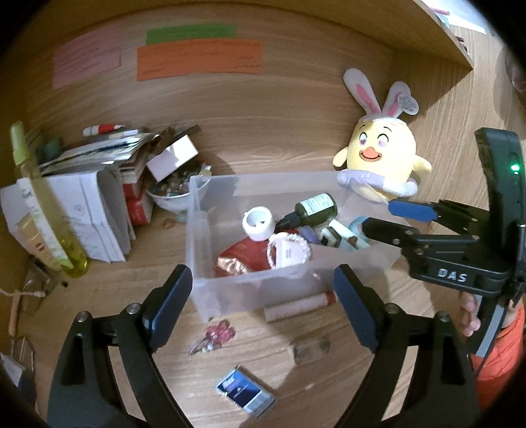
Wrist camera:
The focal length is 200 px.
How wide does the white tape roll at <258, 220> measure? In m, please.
0.04
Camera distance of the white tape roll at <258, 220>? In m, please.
0.26
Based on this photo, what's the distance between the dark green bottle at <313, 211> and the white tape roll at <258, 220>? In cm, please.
8
